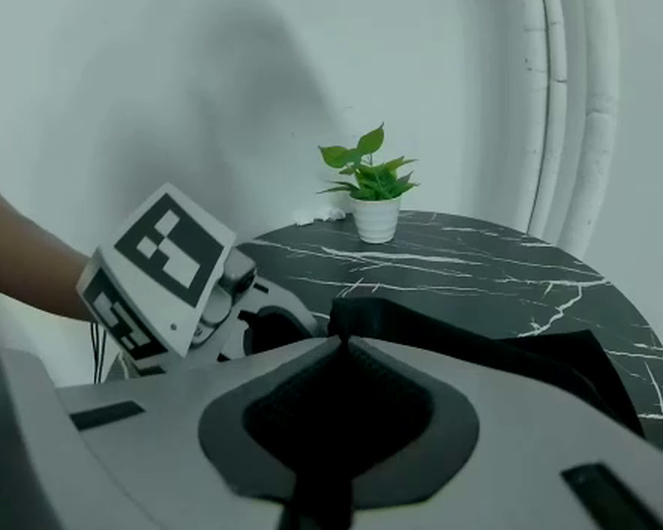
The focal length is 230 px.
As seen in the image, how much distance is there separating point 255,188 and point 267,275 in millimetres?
233

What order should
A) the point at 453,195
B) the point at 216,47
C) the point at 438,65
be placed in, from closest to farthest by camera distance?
1. the point at 216,47
2. the point at 438,65
3. the point at 453,195

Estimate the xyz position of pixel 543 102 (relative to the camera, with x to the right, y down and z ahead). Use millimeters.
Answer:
(546, -399, 346)

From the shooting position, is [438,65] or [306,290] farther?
[438,65]

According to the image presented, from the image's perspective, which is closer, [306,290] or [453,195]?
[306,290]

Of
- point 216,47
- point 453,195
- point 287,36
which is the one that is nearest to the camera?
point 216,47

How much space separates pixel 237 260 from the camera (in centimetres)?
15.3

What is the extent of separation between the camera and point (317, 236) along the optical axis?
521mm

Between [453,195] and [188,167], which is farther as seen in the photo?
[453,195]

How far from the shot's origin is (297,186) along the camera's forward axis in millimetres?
549

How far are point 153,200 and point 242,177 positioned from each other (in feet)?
1.38

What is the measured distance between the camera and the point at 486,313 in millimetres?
263

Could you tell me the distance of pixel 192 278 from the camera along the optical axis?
0.12 meters

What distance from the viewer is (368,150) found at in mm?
357

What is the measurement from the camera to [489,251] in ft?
1.25

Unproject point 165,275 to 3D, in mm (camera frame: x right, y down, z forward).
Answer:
(-85, 8, 105)

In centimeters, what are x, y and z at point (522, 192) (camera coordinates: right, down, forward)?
(55.4, -19.3, 50.6)

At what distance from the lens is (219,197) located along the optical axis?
1.578 ft

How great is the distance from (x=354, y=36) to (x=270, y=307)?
649 mm

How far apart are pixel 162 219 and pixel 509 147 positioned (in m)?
0.96

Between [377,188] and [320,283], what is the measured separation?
7.69 inches

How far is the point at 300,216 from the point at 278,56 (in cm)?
39.5

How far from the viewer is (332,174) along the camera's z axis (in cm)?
57.0
